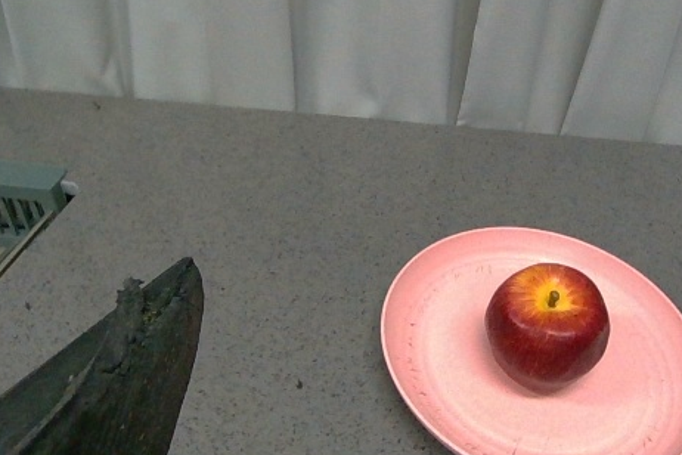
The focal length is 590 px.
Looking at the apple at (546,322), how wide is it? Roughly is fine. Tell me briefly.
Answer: 3 inches
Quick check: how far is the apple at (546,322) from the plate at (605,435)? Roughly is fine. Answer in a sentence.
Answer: That's roughly 3 inches.
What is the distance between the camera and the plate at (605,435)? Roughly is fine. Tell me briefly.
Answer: Approximately 15 inches.
